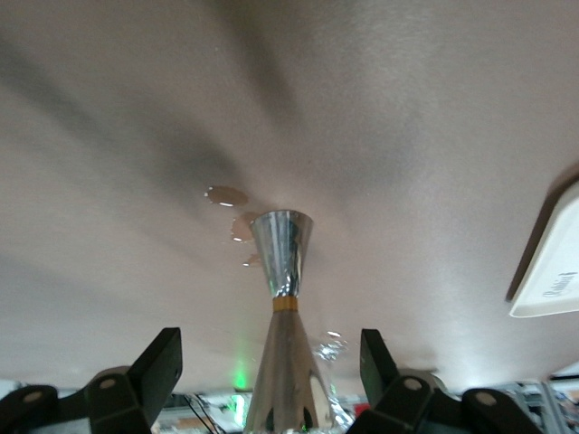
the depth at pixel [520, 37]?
12.1 cm
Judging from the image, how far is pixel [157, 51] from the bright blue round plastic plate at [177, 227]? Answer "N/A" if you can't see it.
N/A
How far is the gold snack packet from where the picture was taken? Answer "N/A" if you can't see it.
N/A
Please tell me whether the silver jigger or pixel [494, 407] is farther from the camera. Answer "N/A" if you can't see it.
the silver jigger
